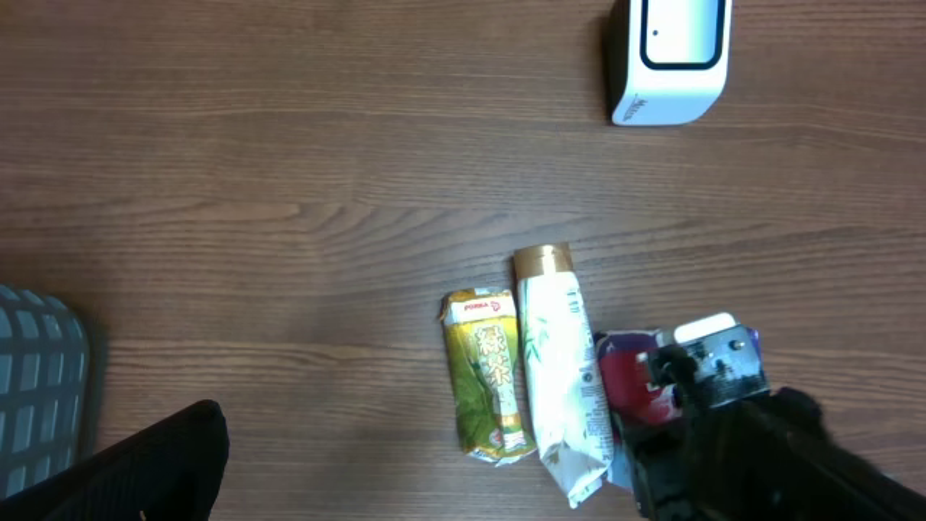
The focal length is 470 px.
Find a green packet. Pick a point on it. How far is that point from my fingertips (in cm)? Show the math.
Where the fingertips would meet: pixel (460, 428), depth ~ 9.5 cm
Green packet: pixel (481, 316), depth ~ 37.2 cm
Forward = object depth - fingertip depth = 37.2 - 9.5 = 27.7 cm
Right of the fingertips ~ 1.3 cm
Down from the fingertips ~ 0.9 cm
Distance = sqrt(forward**2 + right**2 + down**2) = sqrt(27.7**2 + 1.3**2 + 0.9**2) = 27.7 cm
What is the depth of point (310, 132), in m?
0.431
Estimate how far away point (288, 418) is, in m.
0.392
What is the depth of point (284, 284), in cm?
40.8
